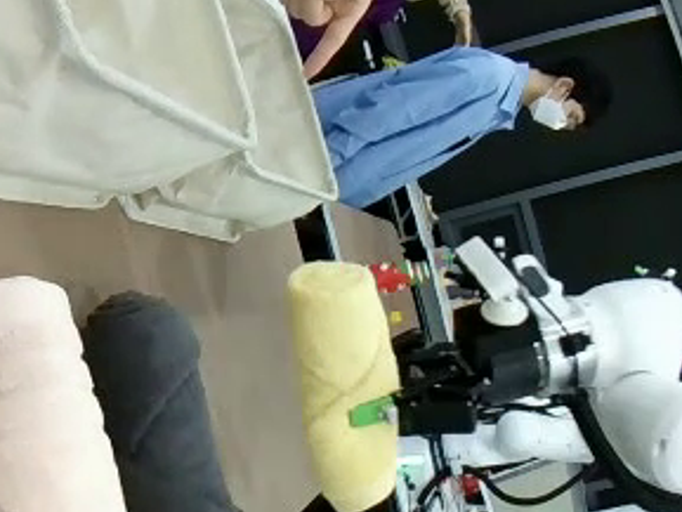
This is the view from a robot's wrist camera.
How far does the camera sit from the point at <279, 402> (centimeters)? Round it. Reply in plain English.
It's roughly 95 cm from the lens.
How far does the camera sit from the point at <322, 178> (centimeters)? Round it. Reply in plain English.
It's roughly 93 cm from the lens.
How far does the camera sit from the point at <499, 277> (centimeters)? Round it. Reply in plain English.
It's roughly 73 cm from the lens.
How far does the camera sit from the point at <15, 12> (centimeters)? Round it. Reply in plain English.
It's roughly 36 cm from the lens.
How far does the camera sit from the point at <86, 404> (centimeters)? Round it. Reply in plain English.
It's roughly 41 cm from the lens.
How far does the camera sit from the point at <22, 227> (centimeters)? Round it. Reply in plain English.
It's roughly 52 cm from the lens.
